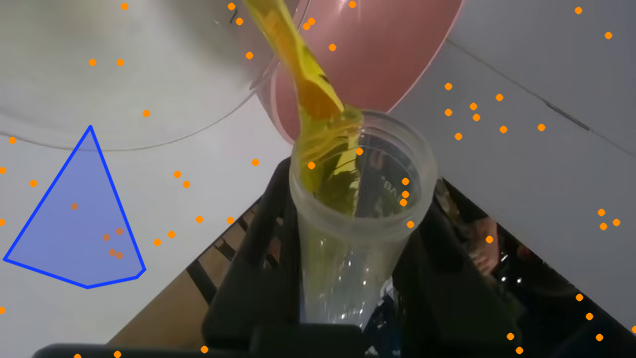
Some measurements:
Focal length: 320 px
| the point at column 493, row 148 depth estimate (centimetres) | 41.9 |
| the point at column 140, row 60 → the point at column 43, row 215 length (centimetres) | 11.5 |
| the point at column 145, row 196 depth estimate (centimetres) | 24.4 |
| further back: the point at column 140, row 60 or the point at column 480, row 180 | point at column 480, row 180 |
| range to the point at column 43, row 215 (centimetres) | 19.6 |
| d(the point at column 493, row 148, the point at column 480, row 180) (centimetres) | 6.1 |
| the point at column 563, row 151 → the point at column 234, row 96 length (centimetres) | 34.3 |
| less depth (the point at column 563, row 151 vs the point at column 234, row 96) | point at column 234, row 96 |
